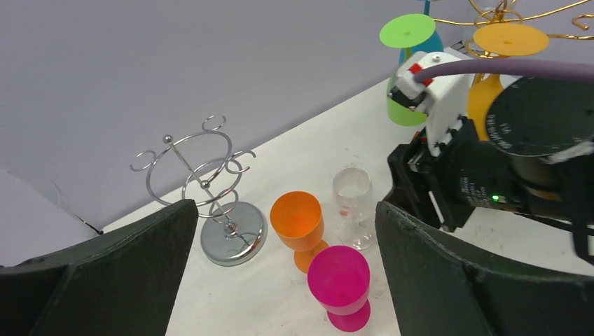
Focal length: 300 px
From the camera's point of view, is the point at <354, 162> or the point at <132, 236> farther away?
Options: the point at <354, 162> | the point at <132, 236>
the point at <354, 162>
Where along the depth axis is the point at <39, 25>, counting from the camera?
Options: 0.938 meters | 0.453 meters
0.453 meters
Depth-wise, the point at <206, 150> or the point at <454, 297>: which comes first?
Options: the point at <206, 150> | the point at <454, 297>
the point at <454, 297>
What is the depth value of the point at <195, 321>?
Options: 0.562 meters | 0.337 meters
0.562 meters
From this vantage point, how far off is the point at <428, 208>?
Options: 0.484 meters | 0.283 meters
0.283 meters
